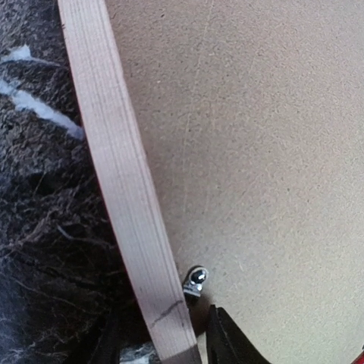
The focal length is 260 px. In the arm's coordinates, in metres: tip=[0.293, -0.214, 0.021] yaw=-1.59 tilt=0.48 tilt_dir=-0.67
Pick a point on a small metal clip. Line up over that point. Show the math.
Small metal clip: at (195, 279)
Where the gripper would land: (163, 320)
Offset right in the picture ≈ 0.015 m
Offset up in the picture ≈ 0.014 m
Picture right, in the arm's axes = (cos(yaw), sin(yaw)) = (cos(-1.59), sin(-1.59)) = (-0.019, -1.000)
Picture up, in the arm's axes = (-sin(yaw), cos(yaw)) = (1.000, -0.019)
Move = offset right · picture right + offset up · picture up = 0.015 · (-0.019, -1.000) + 0.014 · (1.000, -0.019) = (0.014, -0.015) m
New position = tip + move = (0.293, -0.214) + (0.014, -0.015) = (0.307, -0.229) m
Length of the move = √(0.014² + (-0.015)²) = 0.021 m
Lined up before moving (within 0.02 m)? 0.021 ≥ 0.02, so no
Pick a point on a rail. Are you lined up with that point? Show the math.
Rail: at (118, 167)
Where the gripper would land: (163, 320)
Offset right in the picture ≈ -0.016 m
Offset up in the picture ≈ 0.060 m
Picture right, in the arm's axes = (cos(yaw), sin(yaw)) = (cos(-1.59), sin(-1.59)) = (-0.019, -1.000)
Picture up, in the arm's axes = (-sin(yaw), cos(yaw)) = (1.000, -0.019)
Move = offset right · picture right + offset up · picture up = -0.016 · (-0.019, -1.000) + 0.060 · (1.000, -0.019) = (0.060, 0.015) m
New position = tip + move = (0.293, -0.214) + (0.060, 0.015) = (0.353, -0.199) m
Length of the move = √(0.060² + 0.015²) = 0.062 m
Lined up (within 0.02 m)? 0.062 ≥ 0.02, so no
